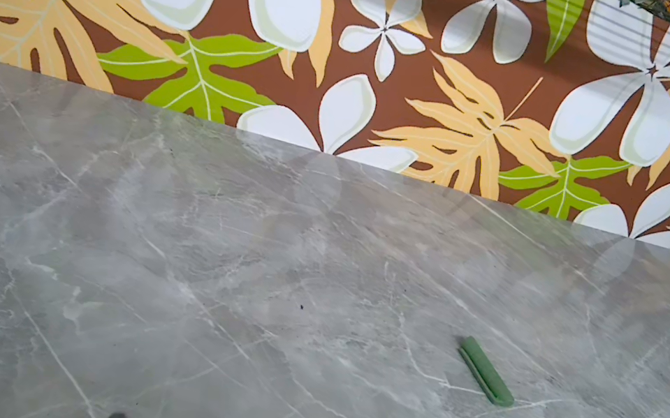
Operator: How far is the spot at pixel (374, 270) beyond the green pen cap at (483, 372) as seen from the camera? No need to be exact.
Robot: 6 cm
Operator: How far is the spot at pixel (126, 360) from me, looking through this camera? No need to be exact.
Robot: 30 cm
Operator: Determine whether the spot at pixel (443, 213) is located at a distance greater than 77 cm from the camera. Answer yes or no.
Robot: no
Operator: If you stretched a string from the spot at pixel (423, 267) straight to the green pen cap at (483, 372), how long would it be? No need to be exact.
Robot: 12 cm
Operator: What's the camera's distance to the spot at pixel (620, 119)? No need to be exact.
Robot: 60 cm
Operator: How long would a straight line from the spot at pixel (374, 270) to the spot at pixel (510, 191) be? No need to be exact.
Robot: 30 cm
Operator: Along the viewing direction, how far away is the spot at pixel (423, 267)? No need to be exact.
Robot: 48 cm
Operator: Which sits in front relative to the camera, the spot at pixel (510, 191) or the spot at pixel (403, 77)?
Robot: the spot at pixel (403, 77)
